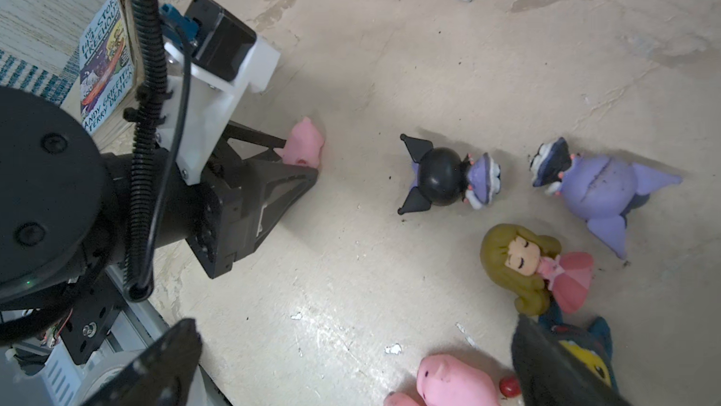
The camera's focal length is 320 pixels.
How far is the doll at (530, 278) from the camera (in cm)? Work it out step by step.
Actual size: about 4.5 cm
Edge pixels: (519, 311), (546, 235)
Size in the image = sqrt((546 - 519)^2 + (311 - 235)^2) = 81 px
Distance = focal length * actual size / size in the image = 320 * 4.5 / 81 = 17.8 cm
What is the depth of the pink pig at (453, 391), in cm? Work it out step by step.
Actual size: about 4.4 cm
Edge pixels: (417, 388), (497, 396)
Size in the image = sqrt((497 - 417)^2 + (396 - 388)^2) = 80 px
Distance = focal length * actual size / size in the image = 320 * 4.4 / 80 = 17.6 cm
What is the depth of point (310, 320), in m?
0.249
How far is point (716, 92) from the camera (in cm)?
19.1
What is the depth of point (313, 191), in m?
0.279
